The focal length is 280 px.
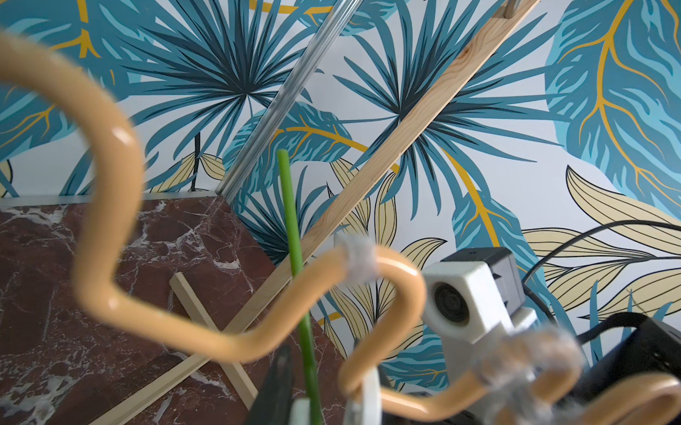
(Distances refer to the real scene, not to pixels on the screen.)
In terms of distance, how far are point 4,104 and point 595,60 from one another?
87.4 centimetres

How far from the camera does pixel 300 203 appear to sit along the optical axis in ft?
2.355

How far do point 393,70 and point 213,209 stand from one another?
52.9 centimetres

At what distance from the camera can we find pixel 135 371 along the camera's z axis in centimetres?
35.1

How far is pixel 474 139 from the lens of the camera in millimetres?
558

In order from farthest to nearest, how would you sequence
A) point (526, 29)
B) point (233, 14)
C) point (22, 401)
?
1. point (526, 29)
2. point (233, 14)
3. point (22, 401)

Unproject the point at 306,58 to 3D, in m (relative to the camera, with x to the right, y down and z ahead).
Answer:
(-0.084, -0.352, 0.652)

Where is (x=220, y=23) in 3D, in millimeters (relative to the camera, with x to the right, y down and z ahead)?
(-208, -308, 452)

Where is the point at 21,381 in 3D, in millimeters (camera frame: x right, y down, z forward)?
(-332, 165, 274)

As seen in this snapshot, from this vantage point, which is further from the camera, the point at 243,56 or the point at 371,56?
the point at 371,56

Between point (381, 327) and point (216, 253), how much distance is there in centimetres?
59.5

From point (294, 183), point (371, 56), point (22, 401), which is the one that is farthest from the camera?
point (294, 183)

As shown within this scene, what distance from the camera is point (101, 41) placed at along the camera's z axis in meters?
0.347

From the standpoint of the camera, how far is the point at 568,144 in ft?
1.659

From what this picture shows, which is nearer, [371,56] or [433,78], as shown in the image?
[433,78]

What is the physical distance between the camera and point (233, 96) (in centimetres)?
58.6

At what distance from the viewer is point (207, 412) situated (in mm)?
380

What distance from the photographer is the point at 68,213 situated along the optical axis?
1.367ft

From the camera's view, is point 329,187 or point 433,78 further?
point 329,187

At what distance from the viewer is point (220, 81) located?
0.534 metres

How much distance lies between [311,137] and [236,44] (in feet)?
0.840

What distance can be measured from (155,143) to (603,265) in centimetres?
84.6

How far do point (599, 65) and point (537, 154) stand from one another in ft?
0.512
